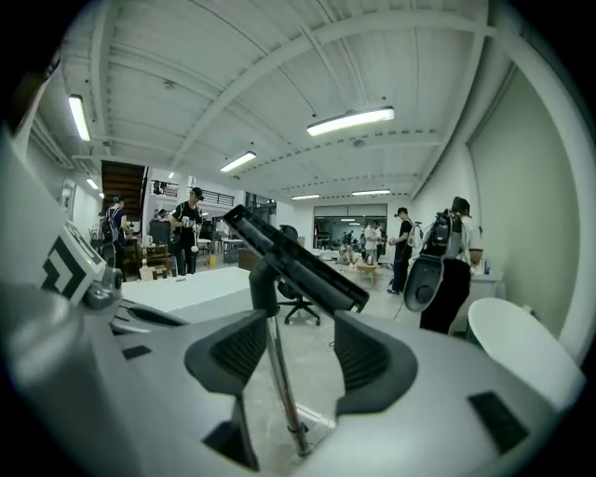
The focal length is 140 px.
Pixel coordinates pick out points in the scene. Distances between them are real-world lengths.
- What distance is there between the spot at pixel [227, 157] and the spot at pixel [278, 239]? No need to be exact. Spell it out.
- three hundred eighty centimetres
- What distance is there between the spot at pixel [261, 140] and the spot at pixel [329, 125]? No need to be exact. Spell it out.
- one hundred forty-seven centimetres
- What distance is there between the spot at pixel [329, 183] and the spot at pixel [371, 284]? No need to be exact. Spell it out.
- three hundred forty-five centimetres
